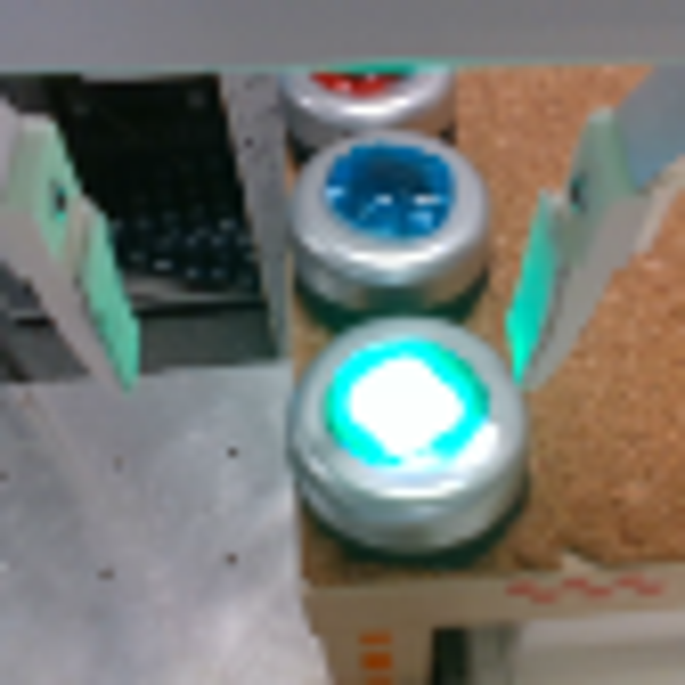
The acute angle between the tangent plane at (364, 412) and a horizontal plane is 10°.
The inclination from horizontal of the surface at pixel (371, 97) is 3°.
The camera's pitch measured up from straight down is 37°.
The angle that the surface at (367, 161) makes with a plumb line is 80°.
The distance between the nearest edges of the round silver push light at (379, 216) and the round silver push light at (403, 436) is 17 mm.
